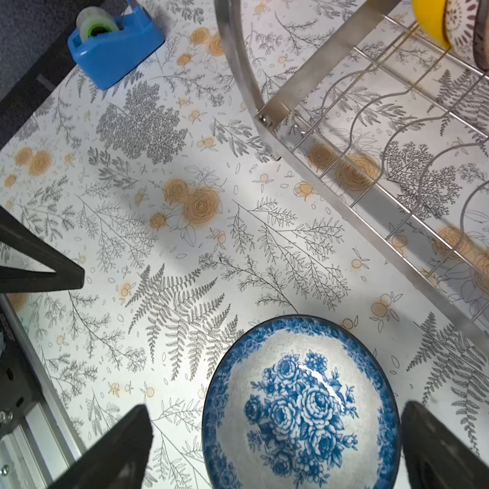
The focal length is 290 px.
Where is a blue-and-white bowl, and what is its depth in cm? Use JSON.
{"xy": [302, 421], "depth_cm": 21.3}
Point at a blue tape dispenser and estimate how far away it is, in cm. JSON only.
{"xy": [113, 43], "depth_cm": 38.2}
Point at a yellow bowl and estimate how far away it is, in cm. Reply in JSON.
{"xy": [435, 18], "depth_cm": 22.3}
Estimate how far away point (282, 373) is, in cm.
22.4
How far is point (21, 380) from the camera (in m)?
0.316
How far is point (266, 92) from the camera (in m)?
0.342
